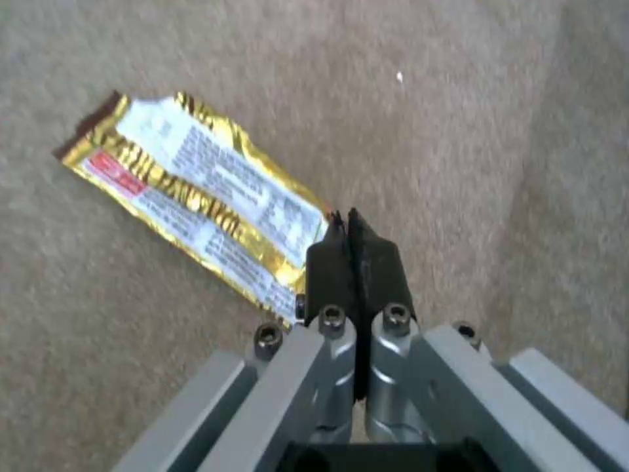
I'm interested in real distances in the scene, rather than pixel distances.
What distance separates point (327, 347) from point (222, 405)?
0.093 ft

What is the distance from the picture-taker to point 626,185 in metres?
0.312

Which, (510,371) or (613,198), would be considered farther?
(613,198)

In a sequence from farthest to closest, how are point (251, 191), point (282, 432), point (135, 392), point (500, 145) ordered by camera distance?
1. point (500, 145)
2. point (251, 191)
3. point (135, 392)
4. point (282, 432)

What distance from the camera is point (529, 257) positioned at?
25.6 cm

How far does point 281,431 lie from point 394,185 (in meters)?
0.197

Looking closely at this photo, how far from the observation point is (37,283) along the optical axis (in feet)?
0.548

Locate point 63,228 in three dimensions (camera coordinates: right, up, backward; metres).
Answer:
(-0.141, 0.003, -0.177)

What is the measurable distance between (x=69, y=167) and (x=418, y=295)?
0.227 m

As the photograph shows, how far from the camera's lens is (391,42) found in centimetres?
27.7

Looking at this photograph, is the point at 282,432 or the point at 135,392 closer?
the point at 282,432

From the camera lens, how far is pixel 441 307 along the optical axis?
22.3 cm

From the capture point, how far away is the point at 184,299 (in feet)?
0.623

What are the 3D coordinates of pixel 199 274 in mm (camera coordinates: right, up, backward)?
(-72, -18, -197)

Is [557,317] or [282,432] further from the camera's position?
[557,317]

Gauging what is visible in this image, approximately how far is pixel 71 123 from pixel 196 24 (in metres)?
0.097

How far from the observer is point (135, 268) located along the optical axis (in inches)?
7.28

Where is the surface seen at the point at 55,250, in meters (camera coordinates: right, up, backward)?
(-0.142, -0.006, -0.173)

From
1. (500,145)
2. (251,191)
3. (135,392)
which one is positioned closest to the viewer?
(135,392)

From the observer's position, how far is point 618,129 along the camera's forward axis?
332 mm

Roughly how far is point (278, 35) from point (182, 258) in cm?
14.7

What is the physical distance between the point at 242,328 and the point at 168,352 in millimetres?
42

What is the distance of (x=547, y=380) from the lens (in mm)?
71
